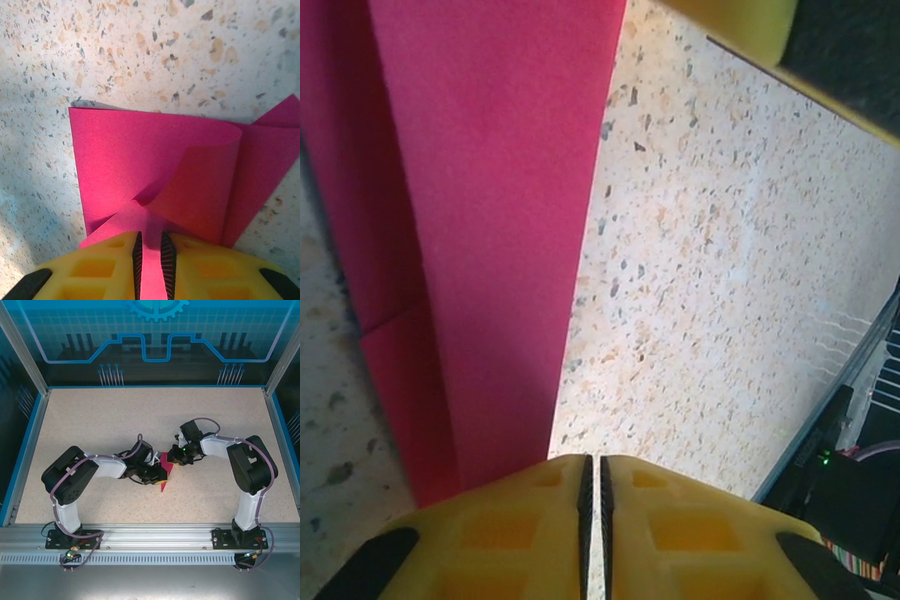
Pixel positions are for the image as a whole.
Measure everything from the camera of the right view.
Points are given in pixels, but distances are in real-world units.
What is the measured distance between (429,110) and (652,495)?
0.060m

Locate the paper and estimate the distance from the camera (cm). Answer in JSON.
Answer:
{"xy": [490, 225], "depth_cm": 7.1}

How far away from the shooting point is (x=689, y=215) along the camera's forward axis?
0.124m

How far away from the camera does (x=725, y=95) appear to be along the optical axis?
0.391 ft

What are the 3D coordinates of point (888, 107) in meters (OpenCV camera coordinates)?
(0.025, -0.017, 0.042)

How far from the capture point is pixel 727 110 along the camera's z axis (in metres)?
0.122

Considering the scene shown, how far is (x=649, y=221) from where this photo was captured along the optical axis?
0.111 metres

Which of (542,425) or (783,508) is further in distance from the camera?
(783,508)

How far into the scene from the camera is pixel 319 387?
2.46 inches

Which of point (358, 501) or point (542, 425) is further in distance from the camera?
point (542, 425)

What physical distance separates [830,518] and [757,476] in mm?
98

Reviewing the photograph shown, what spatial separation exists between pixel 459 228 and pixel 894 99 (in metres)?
0.052

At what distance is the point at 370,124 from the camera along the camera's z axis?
0.181 ft

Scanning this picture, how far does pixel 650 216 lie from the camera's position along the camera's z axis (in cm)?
11.0

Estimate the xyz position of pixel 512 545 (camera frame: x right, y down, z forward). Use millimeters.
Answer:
(-13, 36, 70)

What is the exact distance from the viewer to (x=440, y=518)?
6.4cm

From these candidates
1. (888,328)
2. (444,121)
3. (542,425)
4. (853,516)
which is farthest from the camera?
(888,328)

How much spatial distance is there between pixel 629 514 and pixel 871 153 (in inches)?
10.03
